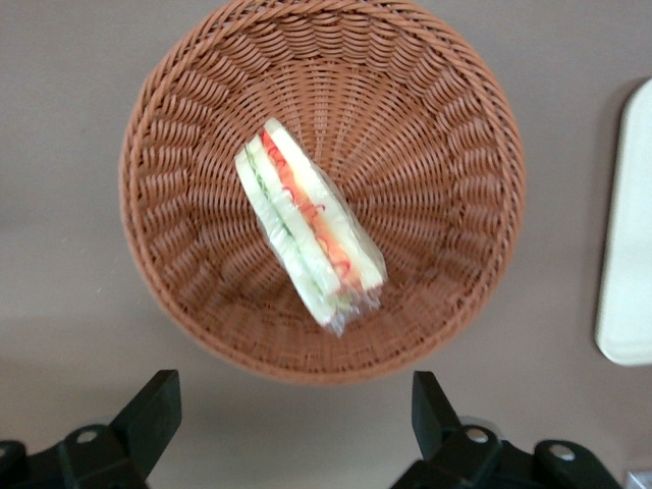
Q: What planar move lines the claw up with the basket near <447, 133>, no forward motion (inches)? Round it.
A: 4 inches to the right and 5 inches up.
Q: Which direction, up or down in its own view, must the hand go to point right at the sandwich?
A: Up.
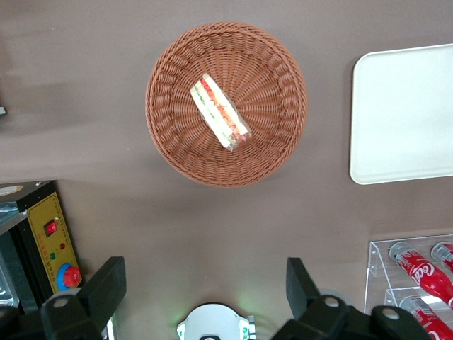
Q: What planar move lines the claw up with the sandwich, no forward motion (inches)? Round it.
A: 0 inches to the right and 4 inches up.
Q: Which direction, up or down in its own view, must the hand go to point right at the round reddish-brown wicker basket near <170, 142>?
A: Up.
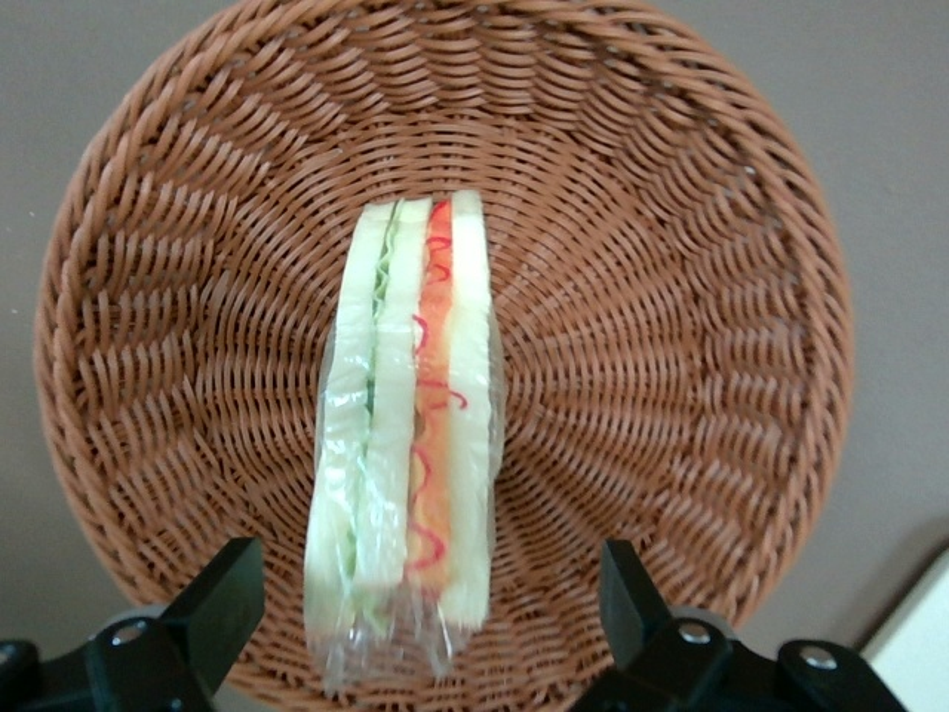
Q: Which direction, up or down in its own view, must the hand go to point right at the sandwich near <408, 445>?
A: Up.
